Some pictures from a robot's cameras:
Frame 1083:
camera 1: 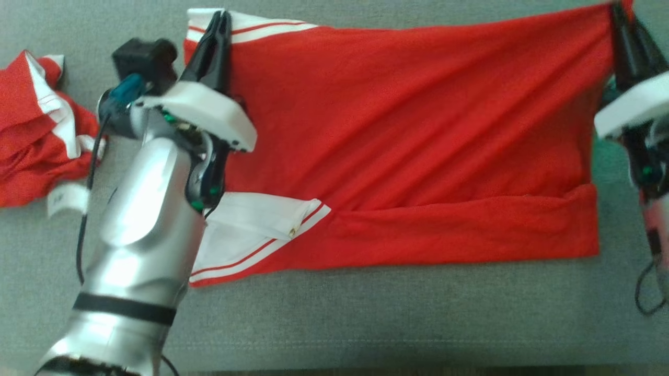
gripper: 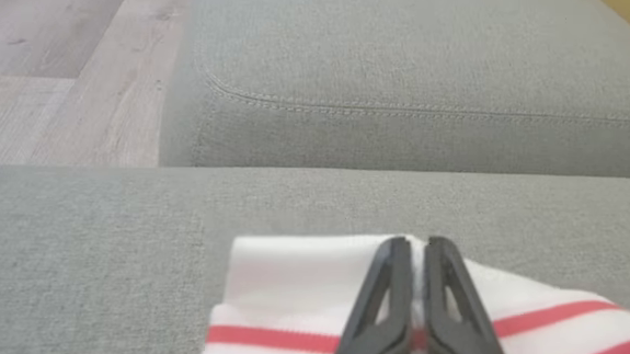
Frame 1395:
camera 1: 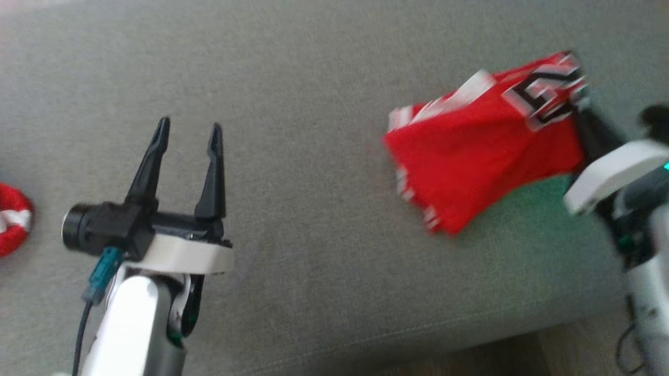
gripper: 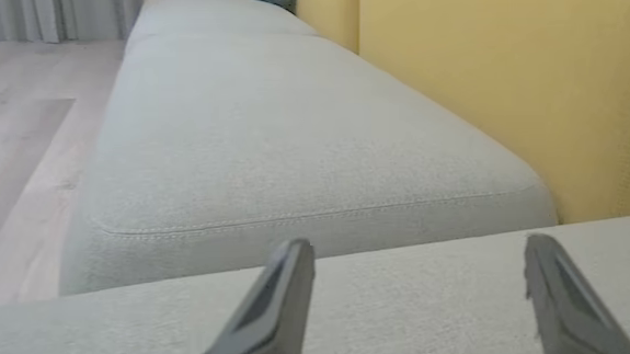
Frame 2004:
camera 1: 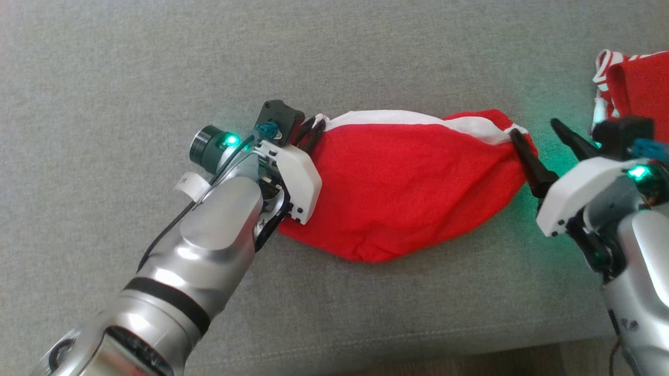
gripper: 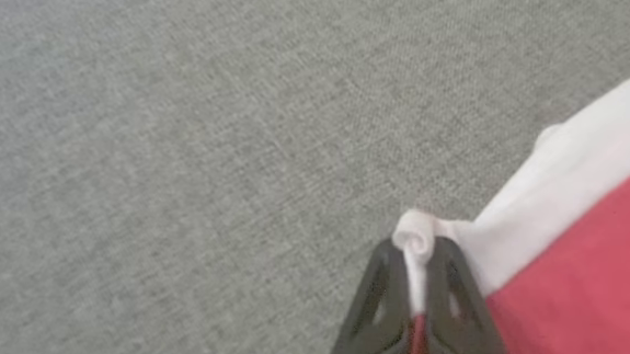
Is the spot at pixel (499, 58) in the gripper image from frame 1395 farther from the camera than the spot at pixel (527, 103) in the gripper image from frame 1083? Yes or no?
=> yes
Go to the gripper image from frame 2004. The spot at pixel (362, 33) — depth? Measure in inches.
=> ~6 inches
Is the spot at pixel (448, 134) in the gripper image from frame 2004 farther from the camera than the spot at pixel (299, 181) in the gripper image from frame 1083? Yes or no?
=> no
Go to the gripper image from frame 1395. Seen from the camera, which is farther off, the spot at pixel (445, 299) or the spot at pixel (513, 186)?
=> the spot at pixel (513, 186)
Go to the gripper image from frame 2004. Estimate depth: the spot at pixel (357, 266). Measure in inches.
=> ~4 inches
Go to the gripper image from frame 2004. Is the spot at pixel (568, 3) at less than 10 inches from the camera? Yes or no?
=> yes
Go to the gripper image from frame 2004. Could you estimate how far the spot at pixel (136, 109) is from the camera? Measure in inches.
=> ~5 inches
